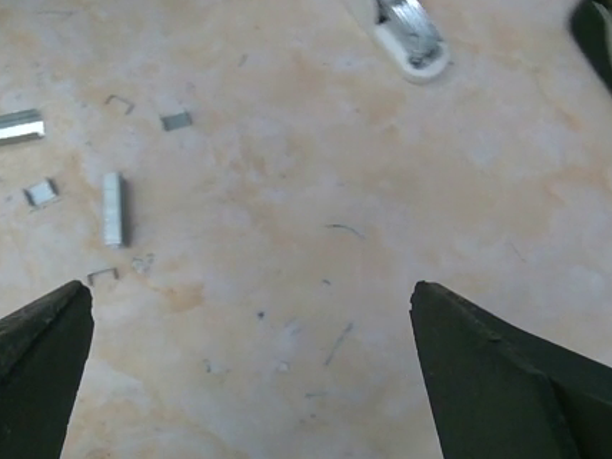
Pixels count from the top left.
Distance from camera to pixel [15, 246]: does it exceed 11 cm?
yes
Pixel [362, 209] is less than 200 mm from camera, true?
no
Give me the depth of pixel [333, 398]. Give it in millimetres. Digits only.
262
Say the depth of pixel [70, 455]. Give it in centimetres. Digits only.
24.7
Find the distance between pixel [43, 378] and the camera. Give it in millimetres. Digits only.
112
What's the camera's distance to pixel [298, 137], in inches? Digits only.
11.2
